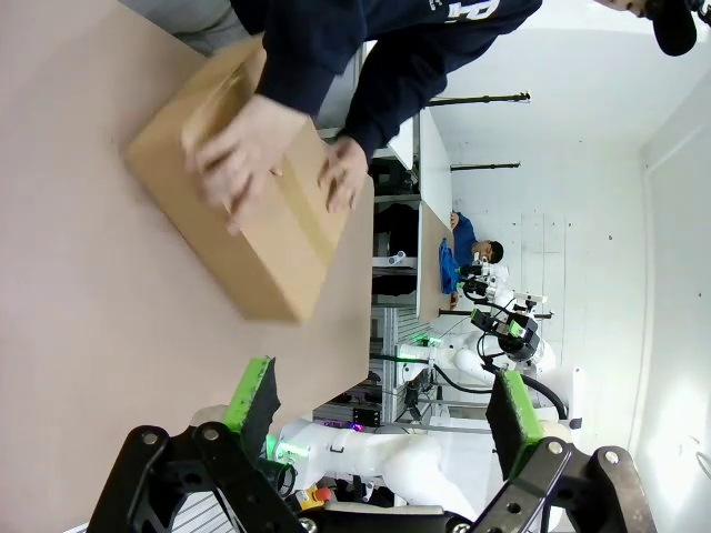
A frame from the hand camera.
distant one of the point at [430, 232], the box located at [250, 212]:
the point at [430, 232]
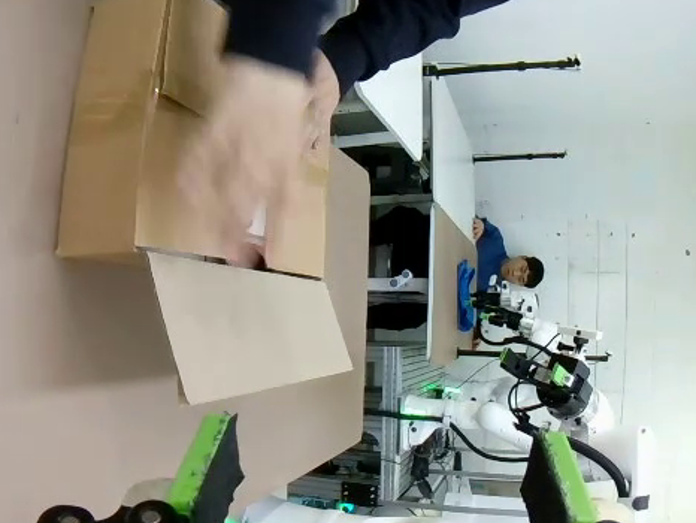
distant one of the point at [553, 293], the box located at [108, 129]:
the point at [553, 293]
